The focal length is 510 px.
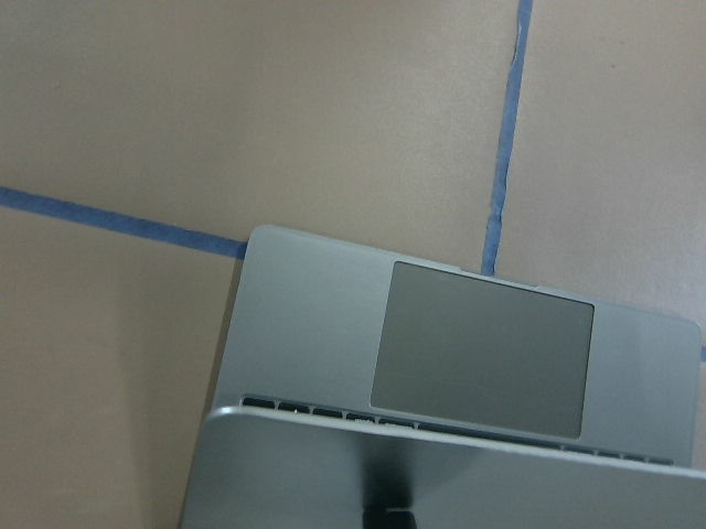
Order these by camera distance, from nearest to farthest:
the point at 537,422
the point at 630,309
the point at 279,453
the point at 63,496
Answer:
the point at 279,453, the point at 63,496, the point at 537,422, the point at 630,309

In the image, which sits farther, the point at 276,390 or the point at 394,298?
the point at 394,298

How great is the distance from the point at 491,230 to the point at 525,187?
39 mm

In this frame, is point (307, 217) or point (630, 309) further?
point (630, 309)

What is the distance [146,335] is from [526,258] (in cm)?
23.4

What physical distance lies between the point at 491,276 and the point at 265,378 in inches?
6.01

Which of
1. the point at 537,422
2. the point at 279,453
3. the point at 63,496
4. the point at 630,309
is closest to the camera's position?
the point at 279,453

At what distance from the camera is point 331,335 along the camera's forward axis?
0.948ft

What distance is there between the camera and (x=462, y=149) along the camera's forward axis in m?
0.33

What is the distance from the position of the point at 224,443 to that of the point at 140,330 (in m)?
0.14

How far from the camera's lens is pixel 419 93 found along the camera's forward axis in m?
0.33

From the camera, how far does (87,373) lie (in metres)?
0.27

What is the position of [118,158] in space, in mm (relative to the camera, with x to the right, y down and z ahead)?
(-129, -60, 282)

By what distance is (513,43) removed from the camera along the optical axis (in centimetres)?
34.7

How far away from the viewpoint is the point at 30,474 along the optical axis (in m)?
0.26

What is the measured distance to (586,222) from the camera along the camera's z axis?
0.34 meters

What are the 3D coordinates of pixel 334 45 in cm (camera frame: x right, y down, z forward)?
(-1.2, -13.8, 31.8)

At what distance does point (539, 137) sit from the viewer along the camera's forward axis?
1.129ft

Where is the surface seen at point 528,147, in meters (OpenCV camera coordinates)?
(0.117, -0.080, 0.341)

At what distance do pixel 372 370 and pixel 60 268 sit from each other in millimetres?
176

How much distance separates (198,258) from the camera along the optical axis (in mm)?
285

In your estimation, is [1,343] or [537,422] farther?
[537,422]

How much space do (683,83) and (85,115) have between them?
40.6cm
